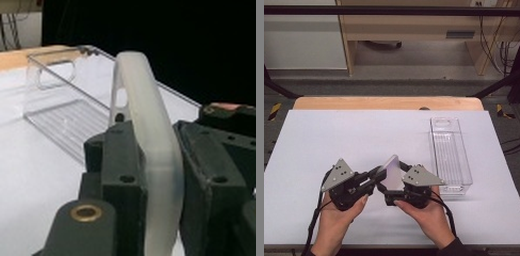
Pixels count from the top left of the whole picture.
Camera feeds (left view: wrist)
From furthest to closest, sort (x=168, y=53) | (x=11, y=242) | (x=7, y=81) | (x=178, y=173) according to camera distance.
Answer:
(x=168, y=53) > (x=7, y=81) > (x=11, y=242) > (x=178, y=173)

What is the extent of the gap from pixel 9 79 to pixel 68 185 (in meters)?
0.220

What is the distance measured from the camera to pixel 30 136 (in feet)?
1.292

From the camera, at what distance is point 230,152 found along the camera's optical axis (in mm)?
172

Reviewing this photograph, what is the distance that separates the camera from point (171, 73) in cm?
139.1

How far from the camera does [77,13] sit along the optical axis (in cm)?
147.1

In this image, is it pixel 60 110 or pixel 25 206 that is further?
pixel 60 110

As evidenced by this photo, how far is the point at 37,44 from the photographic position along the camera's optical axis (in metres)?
1.895

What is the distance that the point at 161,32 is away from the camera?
54.64 inches

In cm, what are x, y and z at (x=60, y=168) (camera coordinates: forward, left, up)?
(36.1, 6.5, -3.8)

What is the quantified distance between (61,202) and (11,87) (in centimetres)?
21.4

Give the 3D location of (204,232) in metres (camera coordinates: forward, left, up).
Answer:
(0.077, -0.015, -0.021)

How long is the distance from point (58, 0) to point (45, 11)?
0.066 meters

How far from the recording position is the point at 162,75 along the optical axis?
142.2 cm

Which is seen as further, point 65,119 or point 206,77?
point 206,77

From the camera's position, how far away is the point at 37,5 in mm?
1724

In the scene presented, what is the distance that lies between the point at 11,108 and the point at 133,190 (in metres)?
0.383

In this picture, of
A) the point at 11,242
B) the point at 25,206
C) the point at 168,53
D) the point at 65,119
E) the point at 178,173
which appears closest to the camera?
the point at 178,173

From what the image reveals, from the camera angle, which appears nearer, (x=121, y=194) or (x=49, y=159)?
(x=121, y=194)

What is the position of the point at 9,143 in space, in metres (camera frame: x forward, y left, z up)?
(0.375, 0.119, -0.016)

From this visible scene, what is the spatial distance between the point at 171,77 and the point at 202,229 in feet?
4.396

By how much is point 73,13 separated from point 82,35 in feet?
0.315

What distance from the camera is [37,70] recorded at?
0.392 m
